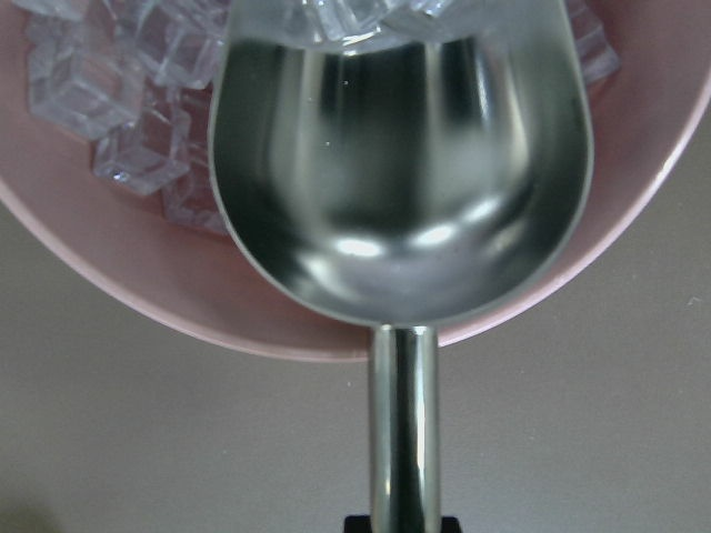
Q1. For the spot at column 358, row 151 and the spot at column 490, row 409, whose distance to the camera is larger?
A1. The spot at column 490, row 409

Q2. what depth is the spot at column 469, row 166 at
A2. 0.153 m

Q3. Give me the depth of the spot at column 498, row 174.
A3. 0.152 m

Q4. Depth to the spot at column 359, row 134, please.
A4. 0.159 m

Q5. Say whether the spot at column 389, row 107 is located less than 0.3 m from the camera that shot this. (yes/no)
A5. Yes

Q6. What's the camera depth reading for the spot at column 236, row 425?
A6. 0.235 m

